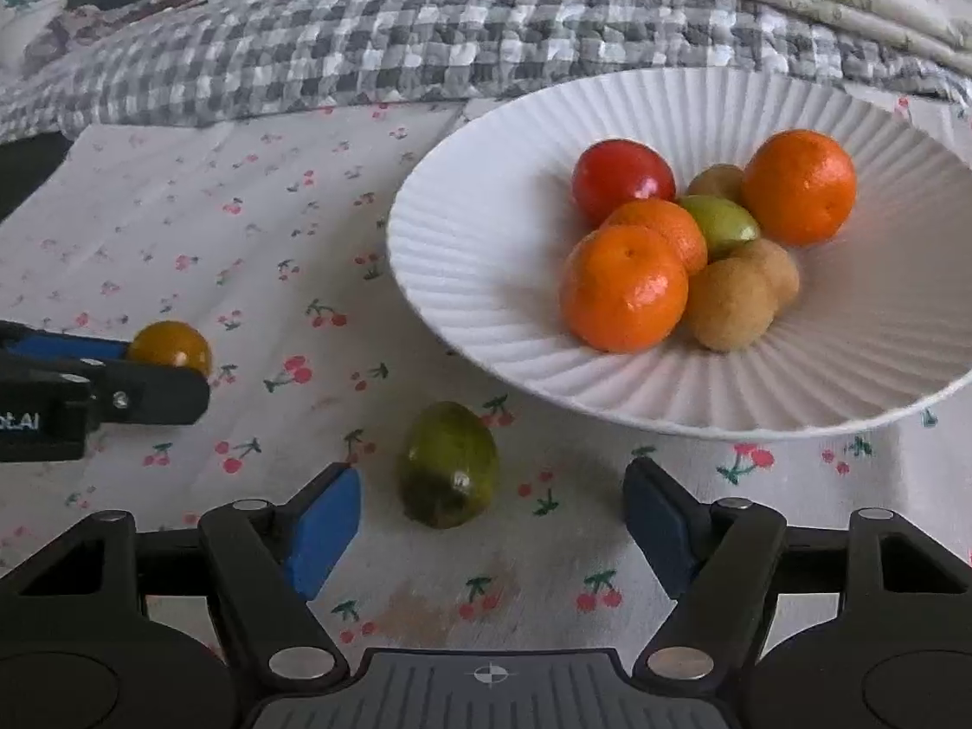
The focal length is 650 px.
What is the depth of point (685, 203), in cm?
21.4
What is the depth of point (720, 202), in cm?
20.9
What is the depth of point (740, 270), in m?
0.17
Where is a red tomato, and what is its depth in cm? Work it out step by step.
Location: (622, 178)
Edge pixels: (572, 192), (665, 161)
Span in pixels = √((665 - 572)² + (192 - 161)²) = 98 px
True span ≈ 3.6 cm
Distance = focal length · true span / span in pixels = 650 · 3.6 / 98 = 23.9 cm
